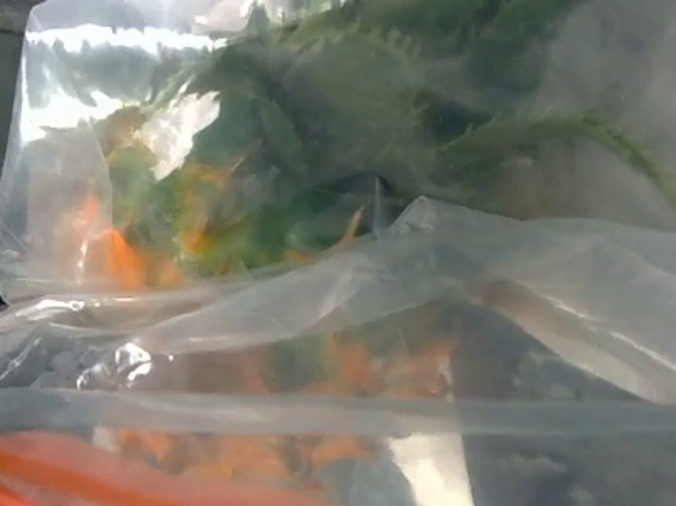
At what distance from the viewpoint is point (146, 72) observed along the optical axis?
11.1 centimetres

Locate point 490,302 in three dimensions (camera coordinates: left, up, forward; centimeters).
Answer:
(-2.5, -0.8, 12.2)

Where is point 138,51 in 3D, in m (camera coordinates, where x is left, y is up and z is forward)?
(0.031, 0.031, 0.110)

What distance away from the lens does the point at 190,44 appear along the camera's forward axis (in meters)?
0.109

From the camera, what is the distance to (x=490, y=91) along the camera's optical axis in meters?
0.130

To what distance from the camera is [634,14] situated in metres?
0.123

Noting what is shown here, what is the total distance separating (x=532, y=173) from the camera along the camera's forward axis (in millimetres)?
137

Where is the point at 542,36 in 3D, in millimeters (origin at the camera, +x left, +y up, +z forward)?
(-36, 38, 127)

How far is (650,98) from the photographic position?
12.7cm

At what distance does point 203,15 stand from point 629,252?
7.8cm

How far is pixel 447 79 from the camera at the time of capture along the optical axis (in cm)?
12.6

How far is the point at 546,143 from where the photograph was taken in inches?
5.33

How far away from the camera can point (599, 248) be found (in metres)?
0.123
